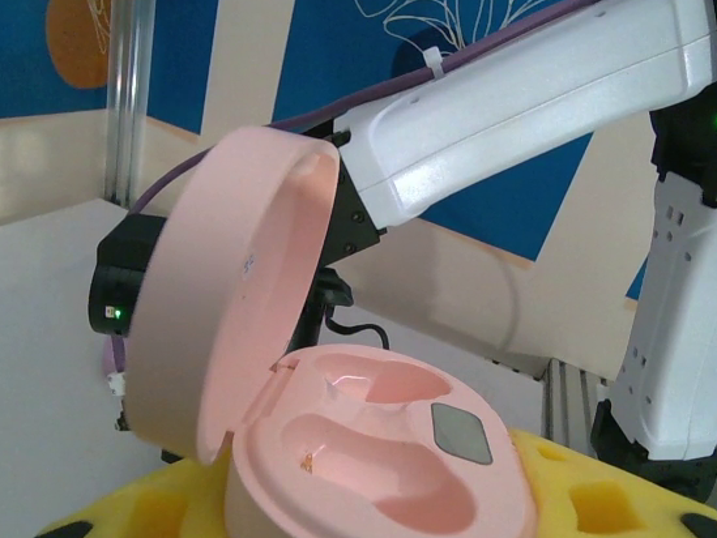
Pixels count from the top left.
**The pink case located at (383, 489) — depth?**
6.8 cm

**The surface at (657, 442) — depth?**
33.7 cm

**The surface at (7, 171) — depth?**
67.2 cm

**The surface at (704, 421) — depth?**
33.3 cm

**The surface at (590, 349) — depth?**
70.7 cm

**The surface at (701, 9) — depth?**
21.6 cm

